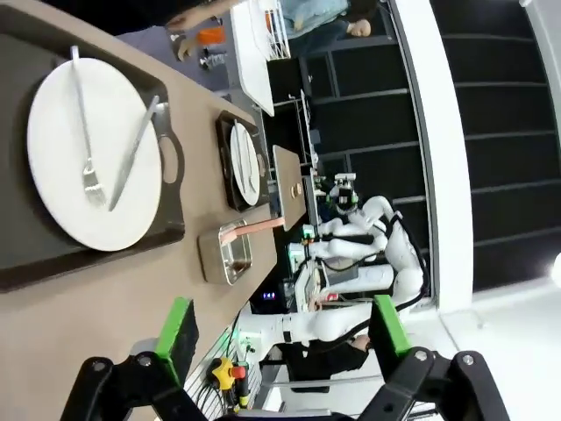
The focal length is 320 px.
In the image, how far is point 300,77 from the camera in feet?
14.643

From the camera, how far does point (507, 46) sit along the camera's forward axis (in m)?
3.214

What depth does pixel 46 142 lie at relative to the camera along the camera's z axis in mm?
266

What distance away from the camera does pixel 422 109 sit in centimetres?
377.7

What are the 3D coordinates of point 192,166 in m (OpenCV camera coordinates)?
(-0.187, -0.105, 0.657)

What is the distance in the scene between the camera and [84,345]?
0.995 ft

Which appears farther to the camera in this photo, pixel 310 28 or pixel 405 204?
pixel 405 204

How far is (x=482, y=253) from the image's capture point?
155.14 inches

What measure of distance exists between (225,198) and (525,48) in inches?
195.56

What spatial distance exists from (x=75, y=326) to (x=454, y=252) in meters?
4.569

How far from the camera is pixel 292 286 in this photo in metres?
2.230

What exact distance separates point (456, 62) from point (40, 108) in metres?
4.586

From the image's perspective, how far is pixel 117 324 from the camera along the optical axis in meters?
0.369

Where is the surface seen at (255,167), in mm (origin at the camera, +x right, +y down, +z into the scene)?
(-82, -159, 1055)

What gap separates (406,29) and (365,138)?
1679 millimetres

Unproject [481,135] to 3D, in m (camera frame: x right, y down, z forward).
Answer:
(2.726, -1.082, 3.620)

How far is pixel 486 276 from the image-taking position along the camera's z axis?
3.983 meters

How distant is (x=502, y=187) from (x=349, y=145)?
7.622 ft

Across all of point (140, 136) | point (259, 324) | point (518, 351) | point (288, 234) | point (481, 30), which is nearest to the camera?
point (140, 136)

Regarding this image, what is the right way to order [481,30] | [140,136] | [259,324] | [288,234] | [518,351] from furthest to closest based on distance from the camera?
[481,30]
[518,351]
[288,234]
[259,324]
[140,136]

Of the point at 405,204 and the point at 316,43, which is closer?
the point at 316,43

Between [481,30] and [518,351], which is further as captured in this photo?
[481,30]

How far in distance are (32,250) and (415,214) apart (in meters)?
4.632
